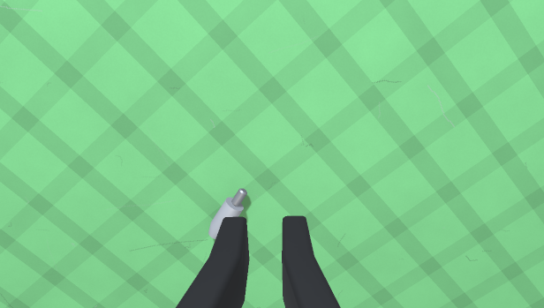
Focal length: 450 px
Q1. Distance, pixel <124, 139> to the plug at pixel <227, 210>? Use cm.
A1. 7.2

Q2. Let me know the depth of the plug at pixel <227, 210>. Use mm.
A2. 268

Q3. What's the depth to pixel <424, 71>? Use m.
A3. 0.241

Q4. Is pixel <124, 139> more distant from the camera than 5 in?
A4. Yep.

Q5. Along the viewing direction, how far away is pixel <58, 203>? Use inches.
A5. 11.2

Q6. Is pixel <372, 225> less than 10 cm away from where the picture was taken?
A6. Nope.

